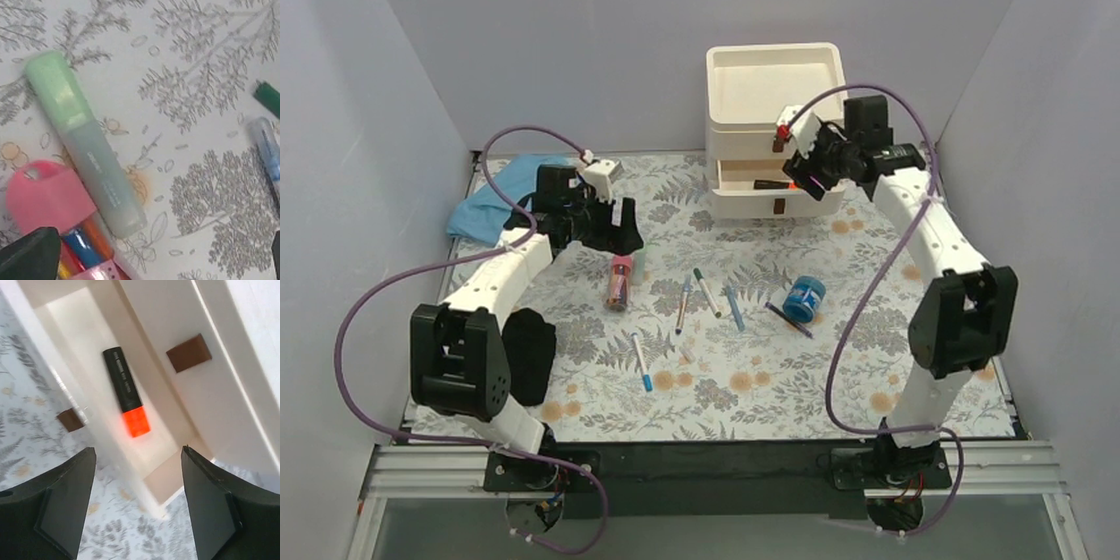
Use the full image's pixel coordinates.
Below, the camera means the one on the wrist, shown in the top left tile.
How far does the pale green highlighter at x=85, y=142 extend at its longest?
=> close to 117 mm
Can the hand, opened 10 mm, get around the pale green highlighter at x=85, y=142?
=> no
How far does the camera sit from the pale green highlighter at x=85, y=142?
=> It's 260 mm away.
